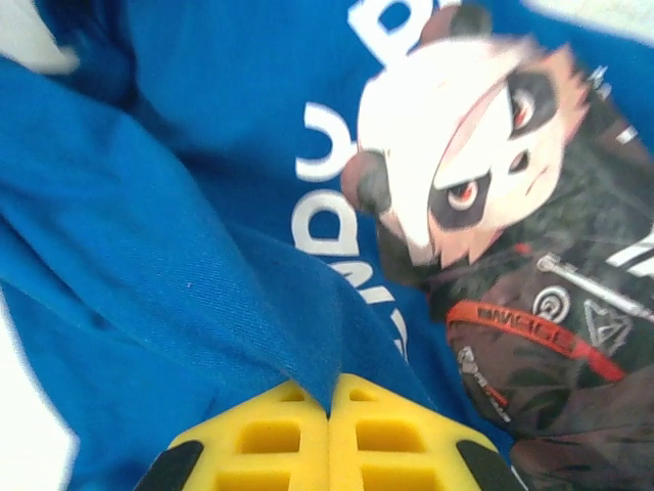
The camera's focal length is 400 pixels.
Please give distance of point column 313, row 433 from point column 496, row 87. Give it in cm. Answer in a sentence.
Measured point to point, point column 313, row 433 and point column 496, row 87 are 12.8 centimetres apart.
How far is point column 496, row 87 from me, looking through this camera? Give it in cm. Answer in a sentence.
The camera sees point column 496, row 87 at a depth of 13.8 centimetres.
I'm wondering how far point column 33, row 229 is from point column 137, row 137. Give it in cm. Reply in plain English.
Straight-line distance, point column 137, row 137 to point column 33, row 229: 4.3 centimetres.
